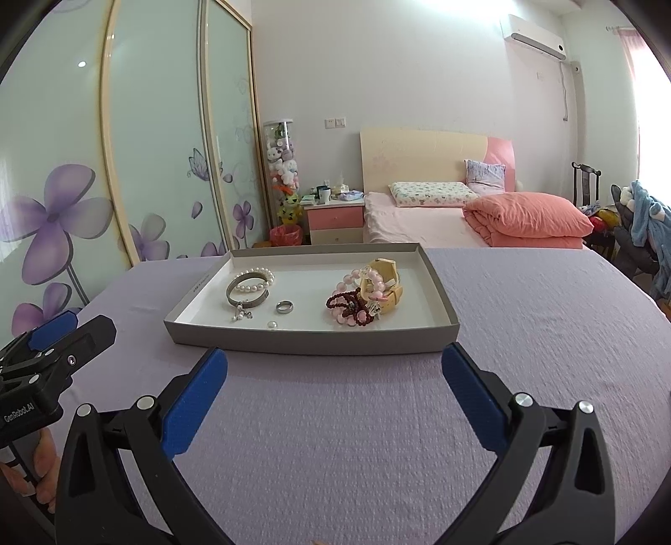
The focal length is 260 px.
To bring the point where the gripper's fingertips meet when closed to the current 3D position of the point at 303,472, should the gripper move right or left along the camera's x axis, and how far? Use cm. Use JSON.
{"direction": "left", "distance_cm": 2.3}

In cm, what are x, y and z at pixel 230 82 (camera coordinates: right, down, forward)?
(-77.1, -140.4, 142.3)

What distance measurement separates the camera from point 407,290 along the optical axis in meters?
0.340

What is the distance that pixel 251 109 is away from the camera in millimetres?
1840

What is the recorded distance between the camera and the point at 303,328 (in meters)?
0.291

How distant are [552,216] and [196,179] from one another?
1915mm

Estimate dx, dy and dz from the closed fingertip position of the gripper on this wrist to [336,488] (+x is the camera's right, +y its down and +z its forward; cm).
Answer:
(0.0, 11.2, 0.2)

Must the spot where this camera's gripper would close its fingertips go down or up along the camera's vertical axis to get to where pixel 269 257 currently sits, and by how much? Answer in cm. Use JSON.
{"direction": "up", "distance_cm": 6.2}

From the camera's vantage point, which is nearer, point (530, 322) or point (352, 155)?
point (530, 322)

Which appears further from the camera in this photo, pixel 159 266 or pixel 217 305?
pixel 159 266

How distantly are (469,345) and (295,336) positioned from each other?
0.594 feet

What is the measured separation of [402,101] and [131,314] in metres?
2.347

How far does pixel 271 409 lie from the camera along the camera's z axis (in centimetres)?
19.6

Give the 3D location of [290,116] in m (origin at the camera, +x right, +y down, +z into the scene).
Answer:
(-0.386, -1.363, 1.957)

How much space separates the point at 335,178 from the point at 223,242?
1163mm

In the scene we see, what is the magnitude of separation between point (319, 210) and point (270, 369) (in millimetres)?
1842

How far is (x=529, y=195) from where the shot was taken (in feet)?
3.593

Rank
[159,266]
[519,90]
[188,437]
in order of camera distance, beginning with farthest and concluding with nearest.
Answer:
[519,90] > [159,266] > [188,437]

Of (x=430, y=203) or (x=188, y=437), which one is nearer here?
(x=188, y=437)

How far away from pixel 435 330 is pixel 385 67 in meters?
2.374

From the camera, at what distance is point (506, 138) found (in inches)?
72.86

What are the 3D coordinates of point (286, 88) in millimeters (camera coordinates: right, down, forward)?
(-424, -1618, 1831)

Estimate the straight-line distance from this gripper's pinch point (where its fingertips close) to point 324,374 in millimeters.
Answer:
117

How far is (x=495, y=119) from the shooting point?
5.849 ft

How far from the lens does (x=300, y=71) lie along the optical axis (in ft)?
5.749

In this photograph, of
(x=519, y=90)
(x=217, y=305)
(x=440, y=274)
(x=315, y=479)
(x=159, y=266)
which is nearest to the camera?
(x=315, y=479)

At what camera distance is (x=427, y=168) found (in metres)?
2.025
